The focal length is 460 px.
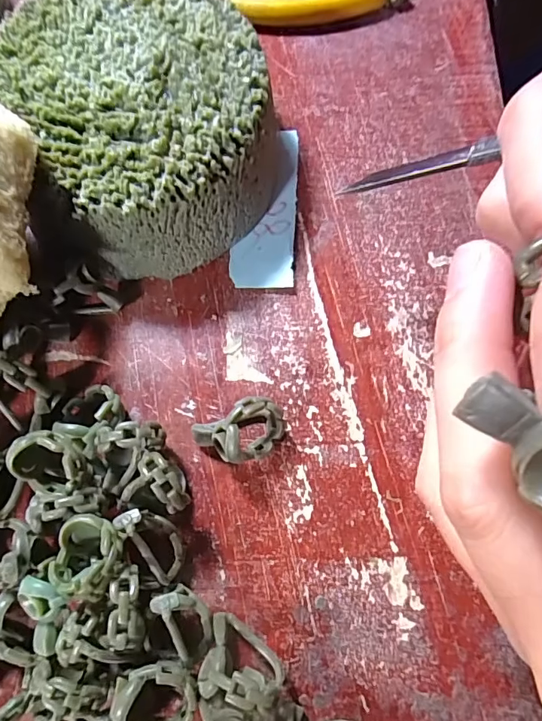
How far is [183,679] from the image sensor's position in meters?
0.130

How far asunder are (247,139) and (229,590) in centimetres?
15.9

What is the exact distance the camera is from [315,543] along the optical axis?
0.161 m

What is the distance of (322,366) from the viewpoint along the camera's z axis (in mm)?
183

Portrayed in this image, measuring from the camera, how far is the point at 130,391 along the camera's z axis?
17.8cm

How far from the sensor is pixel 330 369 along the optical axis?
18.3cm

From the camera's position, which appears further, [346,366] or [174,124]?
[346,366]

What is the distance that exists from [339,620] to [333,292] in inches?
4.94

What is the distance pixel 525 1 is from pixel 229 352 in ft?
1.596

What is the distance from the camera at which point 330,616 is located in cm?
15.4

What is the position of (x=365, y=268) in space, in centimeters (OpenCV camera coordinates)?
(3.8, -3.6, 19.6)

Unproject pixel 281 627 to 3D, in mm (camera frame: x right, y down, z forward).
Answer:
(4, 95, 152)

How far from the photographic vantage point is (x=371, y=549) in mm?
161

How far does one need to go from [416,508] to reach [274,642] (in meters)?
0.070

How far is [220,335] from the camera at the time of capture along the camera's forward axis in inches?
7.32

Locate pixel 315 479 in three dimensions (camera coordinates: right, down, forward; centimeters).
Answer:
(1.7, 4.6, 16.9)

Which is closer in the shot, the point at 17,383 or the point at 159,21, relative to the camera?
the point at 17,383

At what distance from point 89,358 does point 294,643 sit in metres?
0.133

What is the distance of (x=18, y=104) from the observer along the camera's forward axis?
0.161 metres

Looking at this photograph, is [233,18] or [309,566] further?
[233,18]

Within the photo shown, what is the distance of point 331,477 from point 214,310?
0.081 m
